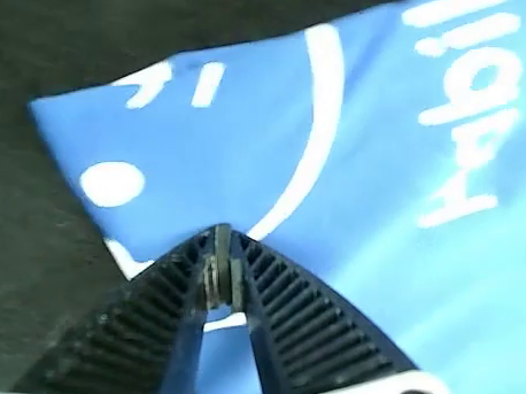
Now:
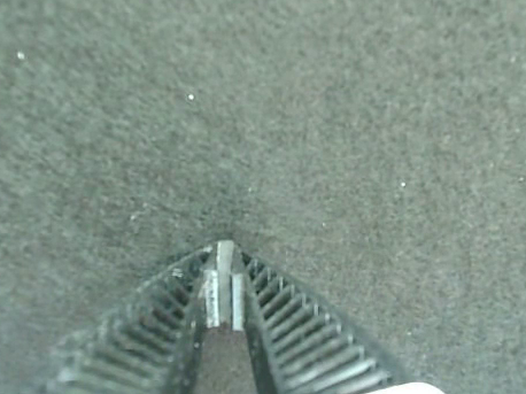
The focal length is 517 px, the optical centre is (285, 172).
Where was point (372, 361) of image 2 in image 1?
on the gripper
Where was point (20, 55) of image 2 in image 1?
out of view
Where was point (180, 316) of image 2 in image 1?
on the gripper
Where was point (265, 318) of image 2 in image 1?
on the gripper
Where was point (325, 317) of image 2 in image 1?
on the gripper
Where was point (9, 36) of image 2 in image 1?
out of view
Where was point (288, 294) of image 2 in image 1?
on the gripper
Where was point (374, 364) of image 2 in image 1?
on the gripper
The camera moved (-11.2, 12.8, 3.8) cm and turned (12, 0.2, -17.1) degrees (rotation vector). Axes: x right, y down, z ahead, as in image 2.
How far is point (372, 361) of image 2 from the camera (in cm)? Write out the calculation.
Same point in image 1: it moves with the camera, so can't triangulate
Depth ≈ 9.1 cm
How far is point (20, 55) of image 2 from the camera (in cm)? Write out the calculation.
Same point in image 1: out of view, so can't triangulate
Depth ≈ 12.8 cm
